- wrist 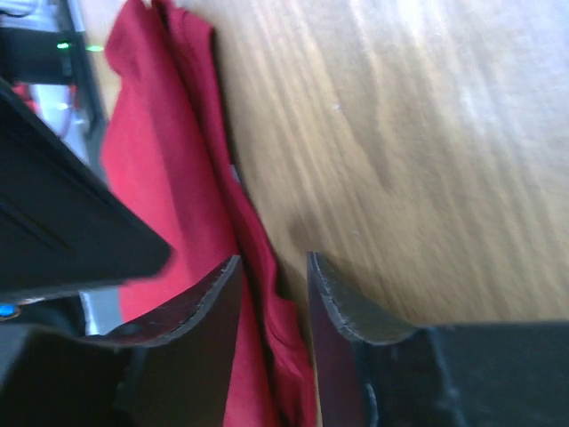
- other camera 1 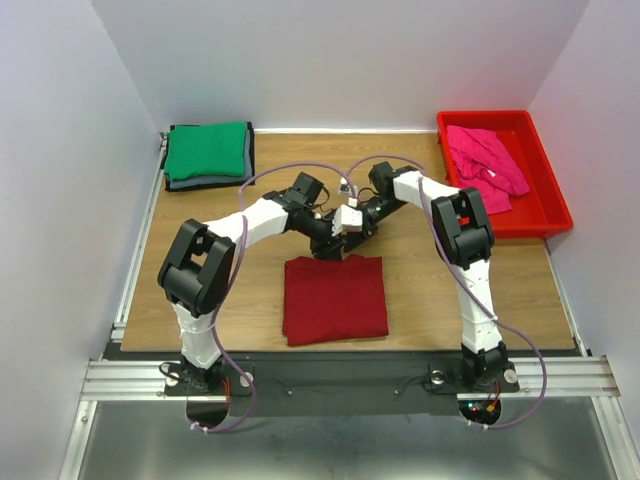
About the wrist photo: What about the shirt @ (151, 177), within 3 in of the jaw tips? No
